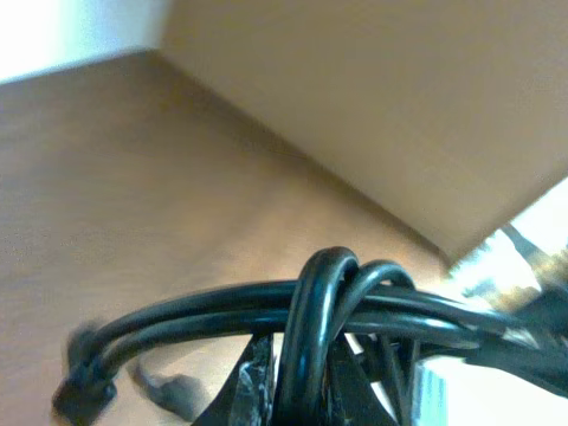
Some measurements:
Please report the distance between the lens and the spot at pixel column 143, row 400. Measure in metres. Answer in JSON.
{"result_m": 0.389}
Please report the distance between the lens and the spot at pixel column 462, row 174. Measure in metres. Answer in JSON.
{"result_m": 0.748}
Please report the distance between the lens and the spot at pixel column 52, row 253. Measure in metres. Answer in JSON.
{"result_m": 0.449}
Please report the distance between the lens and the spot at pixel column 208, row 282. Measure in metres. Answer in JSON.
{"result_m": 0.515}
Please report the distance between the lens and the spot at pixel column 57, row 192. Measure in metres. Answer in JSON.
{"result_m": 0.508}
